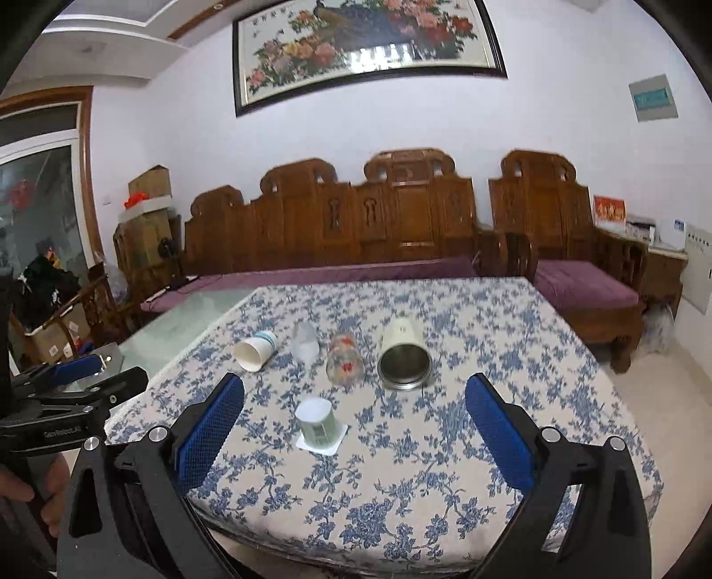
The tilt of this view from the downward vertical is 69 degrees.
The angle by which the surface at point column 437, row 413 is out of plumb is 90 degrees.
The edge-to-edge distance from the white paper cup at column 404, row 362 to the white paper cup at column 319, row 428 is 11.3 centimetres.
